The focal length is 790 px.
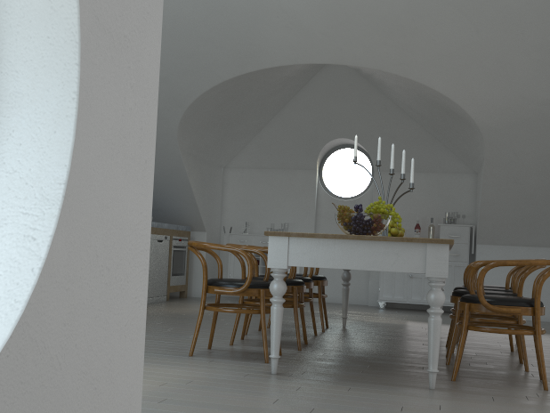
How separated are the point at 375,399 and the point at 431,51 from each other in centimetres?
487

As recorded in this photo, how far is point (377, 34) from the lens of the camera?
785 cm

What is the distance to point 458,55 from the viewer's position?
311 inches

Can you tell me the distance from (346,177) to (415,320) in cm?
3783

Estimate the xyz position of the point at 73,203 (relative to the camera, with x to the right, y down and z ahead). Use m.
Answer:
(-0.46, -0.01, 1.77)

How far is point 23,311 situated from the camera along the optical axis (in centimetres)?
157

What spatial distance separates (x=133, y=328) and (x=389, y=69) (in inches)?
254

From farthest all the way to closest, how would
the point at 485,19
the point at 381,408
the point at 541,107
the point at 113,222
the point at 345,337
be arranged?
the point at 541,107
the point at 485,19
the point at 345,337
the point at 381,408
the point at 113,222

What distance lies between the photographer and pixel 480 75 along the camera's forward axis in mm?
8043

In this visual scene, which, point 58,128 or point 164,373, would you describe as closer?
point 58,128

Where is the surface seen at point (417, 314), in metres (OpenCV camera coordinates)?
(1.76, 1.34, 9.86)

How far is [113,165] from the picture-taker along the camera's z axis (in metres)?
1.99

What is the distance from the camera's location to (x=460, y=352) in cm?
458

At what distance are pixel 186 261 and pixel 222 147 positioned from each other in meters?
1.63

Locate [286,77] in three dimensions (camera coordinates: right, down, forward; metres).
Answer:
(0.13, -1.54, 9.49)

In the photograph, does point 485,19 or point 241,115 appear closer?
point 485,19

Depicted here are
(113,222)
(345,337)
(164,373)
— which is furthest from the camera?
(345,337)

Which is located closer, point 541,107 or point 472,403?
point 472,403

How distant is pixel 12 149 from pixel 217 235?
9.61 meters

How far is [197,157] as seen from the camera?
1032 centimetres

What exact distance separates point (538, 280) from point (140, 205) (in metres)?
3.00

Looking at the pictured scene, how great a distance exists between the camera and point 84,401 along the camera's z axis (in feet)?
6.12

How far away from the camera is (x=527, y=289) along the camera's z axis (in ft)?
32.6
